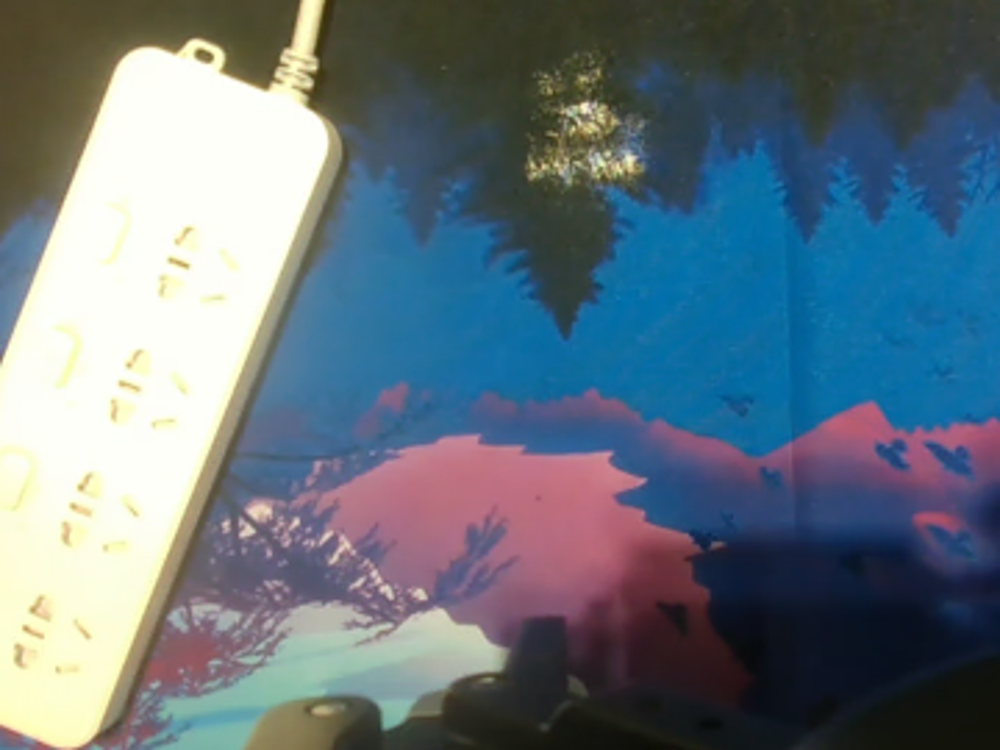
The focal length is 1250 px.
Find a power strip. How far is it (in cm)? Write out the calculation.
Location: (145, 326)
Opposite edges: (9, 348), (231, 435)
Size in pixels = sqrt((231 - 9)**2 + (435 - 348)**2) = 238 px
Real size ~ 7.4 cm
Distance from the camera = focal length * real size / size in pixels = 1250 * 7.4 / 238 = 38.9 cm
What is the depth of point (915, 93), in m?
0.424
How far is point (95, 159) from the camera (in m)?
0.399
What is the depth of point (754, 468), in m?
0.428
